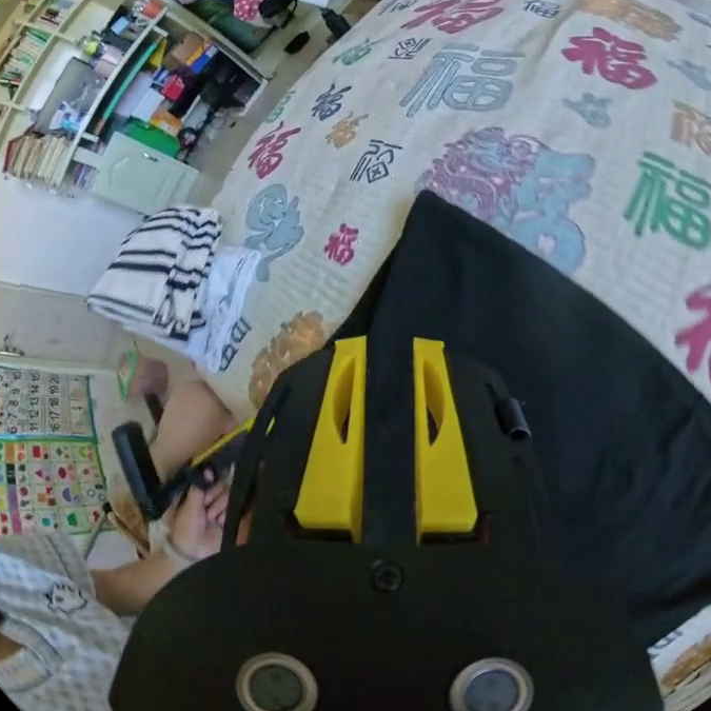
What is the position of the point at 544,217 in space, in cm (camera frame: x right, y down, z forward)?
(15.7, -11.8, 20.1)

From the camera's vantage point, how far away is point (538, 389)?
7.66 inches

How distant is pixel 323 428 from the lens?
0.268ft

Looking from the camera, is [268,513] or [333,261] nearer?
[268,513]

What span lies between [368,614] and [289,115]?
1.945ft

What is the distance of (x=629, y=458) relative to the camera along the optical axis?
14.9cm

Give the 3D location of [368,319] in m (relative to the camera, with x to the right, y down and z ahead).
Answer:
(0.012, -0.035, 0.286)

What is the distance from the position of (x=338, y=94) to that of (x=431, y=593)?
536 millimetres

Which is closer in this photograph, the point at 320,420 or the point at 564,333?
the point at 320,420

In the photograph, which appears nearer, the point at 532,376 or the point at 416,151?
the point at 532,376

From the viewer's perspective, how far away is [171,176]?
4.419 ft

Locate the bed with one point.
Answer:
(623,78)

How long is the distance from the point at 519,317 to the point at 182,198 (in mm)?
1984

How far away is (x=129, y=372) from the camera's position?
1.277 metres

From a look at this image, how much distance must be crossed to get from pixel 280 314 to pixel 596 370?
1.097 ft

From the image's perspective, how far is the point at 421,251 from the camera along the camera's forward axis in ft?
0.840

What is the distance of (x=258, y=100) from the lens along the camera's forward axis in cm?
127.5

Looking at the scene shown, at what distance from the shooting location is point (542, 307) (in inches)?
7.78
